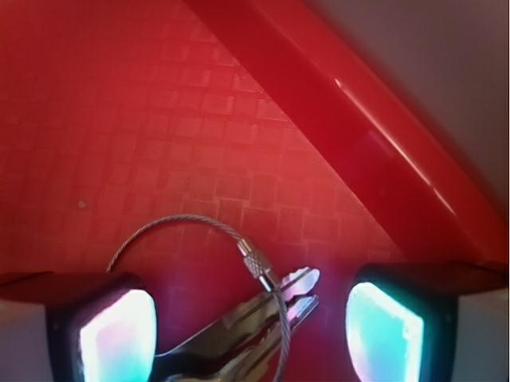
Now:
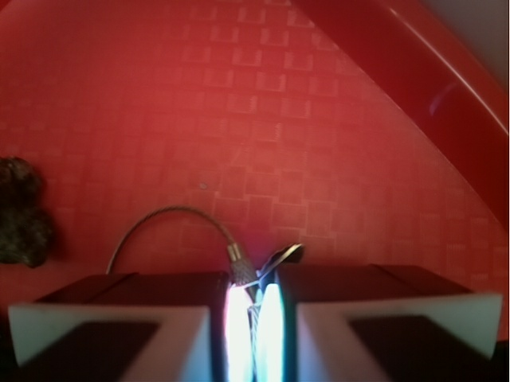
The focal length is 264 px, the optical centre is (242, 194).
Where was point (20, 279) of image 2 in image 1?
out of view
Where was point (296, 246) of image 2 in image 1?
moved
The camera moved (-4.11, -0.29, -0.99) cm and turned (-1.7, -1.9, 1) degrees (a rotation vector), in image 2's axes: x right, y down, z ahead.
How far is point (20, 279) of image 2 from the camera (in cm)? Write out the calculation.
In image 1: out of view, so can't triangulate
Depth ~ 7.7 cm
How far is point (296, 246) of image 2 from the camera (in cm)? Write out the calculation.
In image 1: it moved, so can't triangulate
Depth ~ 7.8 cm
